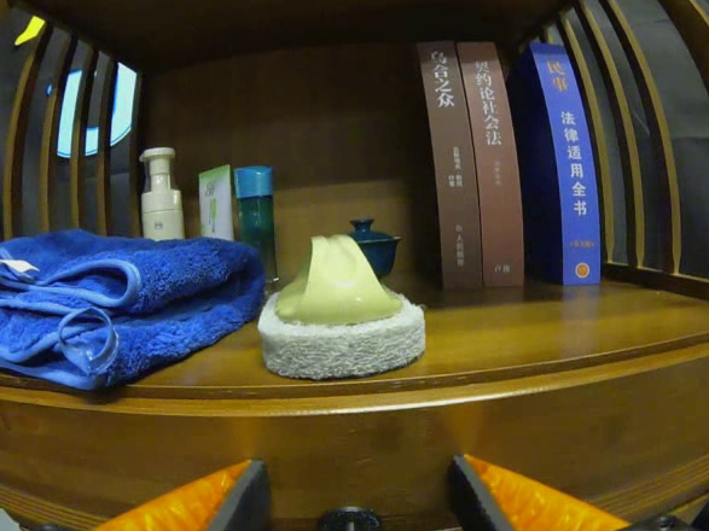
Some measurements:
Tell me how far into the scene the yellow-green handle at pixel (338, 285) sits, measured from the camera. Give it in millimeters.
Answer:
155 millimeters.
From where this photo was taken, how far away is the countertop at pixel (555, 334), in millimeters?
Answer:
174 millimeters.
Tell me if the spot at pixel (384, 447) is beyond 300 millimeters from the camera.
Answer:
No.
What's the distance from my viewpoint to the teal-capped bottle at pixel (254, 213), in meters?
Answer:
0.365 meters.
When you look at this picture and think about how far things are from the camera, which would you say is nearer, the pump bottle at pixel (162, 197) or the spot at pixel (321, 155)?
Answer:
The pump bottle at pixel (162, 197).
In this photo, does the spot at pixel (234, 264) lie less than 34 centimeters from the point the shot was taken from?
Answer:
Yes.
